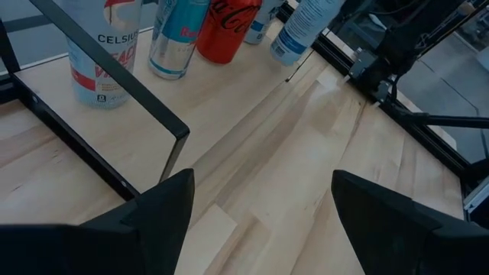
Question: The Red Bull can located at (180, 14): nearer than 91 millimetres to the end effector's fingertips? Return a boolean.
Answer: False

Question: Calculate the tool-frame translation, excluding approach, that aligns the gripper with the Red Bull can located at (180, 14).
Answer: Left by 80 millimetres, then up by 91 millimetres

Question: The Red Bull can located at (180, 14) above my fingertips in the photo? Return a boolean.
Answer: True

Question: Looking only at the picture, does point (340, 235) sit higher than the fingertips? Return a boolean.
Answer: False

